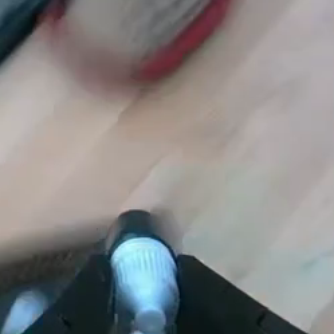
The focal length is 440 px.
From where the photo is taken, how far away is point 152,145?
33.5 centimetres

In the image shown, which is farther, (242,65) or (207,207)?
(242,65)

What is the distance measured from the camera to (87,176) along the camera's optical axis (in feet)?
1.076

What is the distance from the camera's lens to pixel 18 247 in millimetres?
307

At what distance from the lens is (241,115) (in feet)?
1.119

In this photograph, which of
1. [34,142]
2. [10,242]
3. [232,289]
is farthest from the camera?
[34,142]

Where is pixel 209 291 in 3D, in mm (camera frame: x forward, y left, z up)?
(85, -8, -24)

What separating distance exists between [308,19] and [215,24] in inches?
3.16

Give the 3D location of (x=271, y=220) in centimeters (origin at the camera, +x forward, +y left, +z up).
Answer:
(30.7, -7.0, -3.7)

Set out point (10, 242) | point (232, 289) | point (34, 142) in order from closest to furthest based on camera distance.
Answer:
point (232, 289)
point (10, 242)
point (34, 142)

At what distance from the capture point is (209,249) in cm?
30.1

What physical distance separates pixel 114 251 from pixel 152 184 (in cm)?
21.4

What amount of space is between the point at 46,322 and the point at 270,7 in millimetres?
364

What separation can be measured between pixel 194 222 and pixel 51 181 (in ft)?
0.368

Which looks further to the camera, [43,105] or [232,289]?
[43,105]

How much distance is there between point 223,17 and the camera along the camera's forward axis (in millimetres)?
349

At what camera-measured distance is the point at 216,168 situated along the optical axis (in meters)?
0.325

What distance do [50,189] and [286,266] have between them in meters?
0.176

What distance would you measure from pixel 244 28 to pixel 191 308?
327 millimetres

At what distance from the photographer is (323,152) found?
1.069 ft

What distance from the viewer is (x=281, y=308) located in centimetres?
28.4

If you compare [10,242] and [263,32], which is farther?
[263,32]

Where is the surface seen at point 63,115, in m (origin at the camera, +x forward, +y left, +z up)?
(0.350, 0.085, 0.042)
